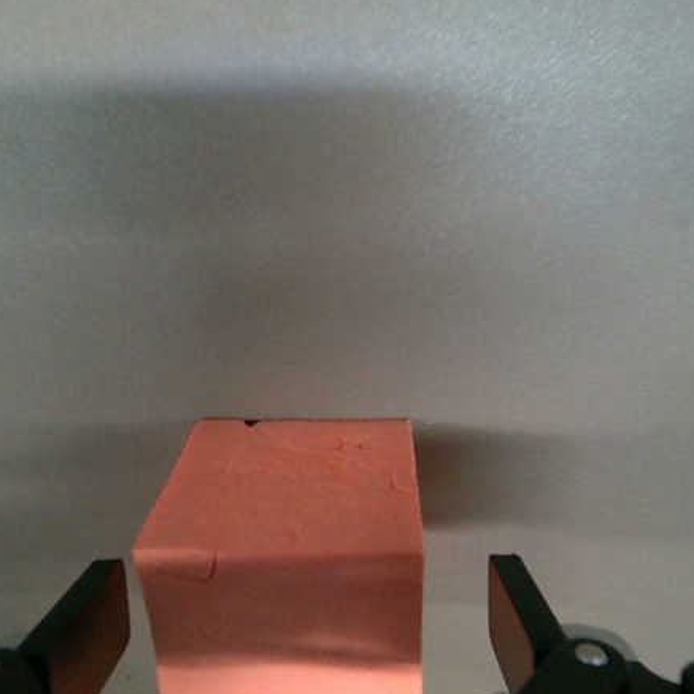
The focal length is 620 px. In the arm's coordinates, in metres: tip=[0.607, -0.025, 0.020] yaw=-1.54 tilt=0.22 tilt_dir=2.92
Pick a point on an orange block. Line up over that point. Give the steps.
Orange block: pixel (280, 545)
Where the gripper would land: (309, 572)
Error right in the image ≈ -0.002 m
Error up in the image ≈ 0.029 m
Image right, in the arm's axes = (cos(yaw), sin(yaw)) = (cos(-1.54), sin(-1.54)) = (0.031, -1.000)
Image up, in the arm's axes = (-sin(yaw), cos(yaw)) = (1.000, 0.031)
Move = error right * image right + error up * image up = -0.002 * (0.031, -1.000) + 0.029 * (1.000, 0.031) = (0.029, 0.003) m
New position = tip + move = (0.607, -0.025) + (0.029, 0.003) = (0.636, -0.022) m
Length of the move = sqrt(0.029^2 + 0.003^2) = 0.029 m
Lined up before the move (within 0.02 m)? 0.029 >= 0.02, so no
